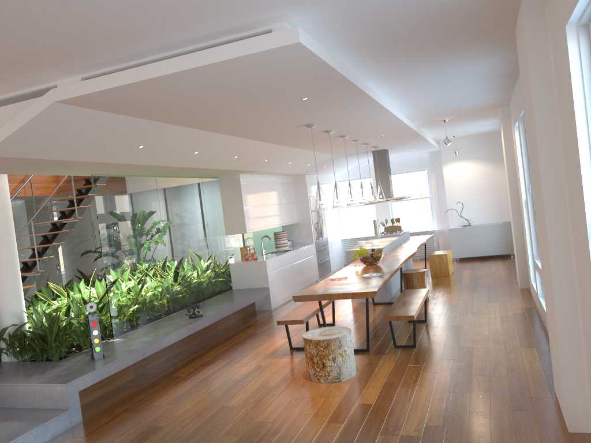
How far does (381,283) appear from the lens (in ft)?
17.7

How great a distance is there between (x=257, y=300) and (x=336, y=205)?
2746 millimetres

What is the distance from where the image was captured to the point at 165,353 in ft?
20.0

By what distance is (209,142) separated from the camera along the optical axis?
5803 mm

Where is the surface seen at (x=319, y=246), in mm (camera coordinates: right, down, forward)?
(512, 524, 10936)

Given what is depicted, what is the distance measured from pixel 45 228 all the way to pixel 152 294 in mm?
2762

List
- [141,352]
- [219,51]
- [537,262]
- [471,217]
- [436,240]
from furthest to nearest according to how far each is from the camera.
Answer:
[436,240] → [471,217] → [537,262] → [141,352] → [219,51]

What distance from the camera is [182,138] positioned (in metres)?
5.29

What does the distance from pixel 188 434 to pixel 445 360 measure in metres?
2.44

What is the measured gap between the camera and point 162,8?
2.63 m

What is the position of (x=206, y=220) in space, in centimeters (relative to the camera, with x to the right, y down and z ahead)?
(-140, -2, 806)

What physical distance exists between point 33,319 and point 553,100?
5.28 metres

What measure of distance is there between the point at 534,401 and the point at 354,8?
2.99 metres

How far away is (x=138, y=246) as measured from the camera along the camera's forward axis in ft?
21.1

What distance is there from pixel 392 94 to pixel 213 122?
78.4 inches

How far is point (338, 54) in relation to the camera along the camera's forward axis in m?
3.83

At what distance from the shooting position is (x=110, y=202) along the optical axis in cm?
604

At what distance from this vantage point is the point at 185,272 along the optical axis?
7352 mm

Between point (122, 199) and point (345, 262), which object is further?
point (345, 262)

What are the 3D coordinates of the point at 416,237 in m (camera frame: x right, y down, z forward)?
(2.43, 0.33, 10.31)

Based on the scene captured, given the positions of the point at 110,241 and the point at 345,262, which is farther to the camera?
the point at 345,262

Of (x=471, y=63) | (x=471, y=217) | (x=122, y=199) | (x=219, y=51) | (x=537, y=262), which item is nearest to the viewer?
(x=219, y=51)
